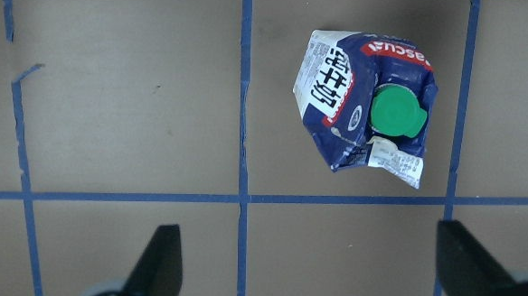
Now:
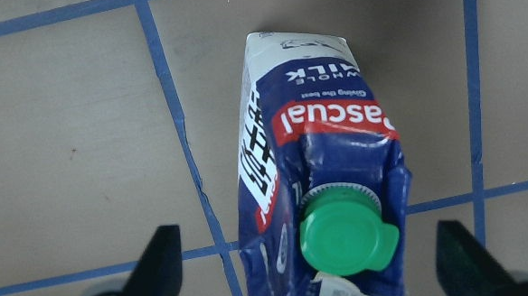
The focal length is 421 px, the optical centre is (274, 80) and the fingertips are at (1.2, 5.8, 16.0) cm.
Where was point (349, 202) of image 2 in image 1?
[404, 90]
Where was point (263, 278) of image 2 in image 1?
[334, 142]
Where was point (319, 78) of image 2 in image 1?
[386, 37]
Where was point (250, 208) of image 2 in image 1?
[318, 119]
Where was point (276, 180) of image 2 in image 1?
[349, 90]
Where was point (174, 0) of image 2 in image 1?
out of view
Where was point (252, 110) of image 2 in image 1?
[330, 59]
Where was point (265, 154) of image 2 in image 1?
[337, 83]
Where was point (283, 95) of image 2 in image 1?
[366, 39]
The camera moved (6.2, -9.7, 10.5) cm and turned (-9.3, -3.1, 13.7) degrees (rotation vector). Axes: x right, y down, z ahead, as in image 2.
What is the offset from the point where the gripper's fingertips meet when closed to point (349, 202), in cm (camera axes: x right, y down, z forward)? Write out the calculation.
In image 1: (404, 90)
Lens distortion: small
With the camera's turn undone = (404, 90) rotated by (9.3, 3.1, -13.7) degrees = (422, -14)
Parallax in y = -14 − 202 = -216 px
Pixels from centre = -14 − 80 = -94 px
Depth = (focal length × move down − pixels from centre × move ahead) ÷ parallax = (421 × (-9.7) − (-94) × 10.5) ÷ (-216) = (-4083.7 − (-987)) ÷ (-216) = -3096.7 ÷ (-216) = 14.3 cm
Right of the camera = (x − centre x) × depth ÷ focal length = (349 − 274) × 14.3 ÷ 421 = 2.5 cm
Down from the camera = (y − centre y) × depth ÷ focal length = (202 − 80) × 14.3 ÷ 421 = 4.1 cm
From the fingertips = (right, down, depth) − fingertips = (2.5, 4.1, 14.3) − (1.2, 5.8, 16.0) = (1.3, -1.7, -1.7) cm
Between the fingers? maybe
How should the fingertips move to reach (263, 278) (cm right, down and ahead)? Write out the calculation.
In image 1: (334, 142)
Lens distortion: small
With the camera's turn undone = (334, 142) rotated by (9.3, 3.1, -13.7) degrees = (362, 55)
Parallax in y = 55 − 278 = -223 px
Pixels from centre = 55 − 80 = -25 px
Depth = (focal length × move down − pixels from centre × move ahead) ÷ parallax = (421 × (-9.7) − (-25) × 10.5) ÷ (-223) = (-4083.7 − (-262.5)) ÷ (-223) = -3821.2 ÷ (-223) = 17.1 cm
Right of the camera = (x − centre x) × depth ÷ focal length = (263 − 274) × 17.1 ÷ 421 = -0.4 cm
Down from the camera = (y − centre y) × depth ÷ focal length = (278 − 80) × 17.1 ÷ 421 = 8.0 cm
From the fingertips = (right, down, depth) − fingertips = (-0.4, 8.0, 17.1) − (1.2, 5.8, 16.0) = (-1.6, 2.2, 1.1) cm
Between the fingers? no
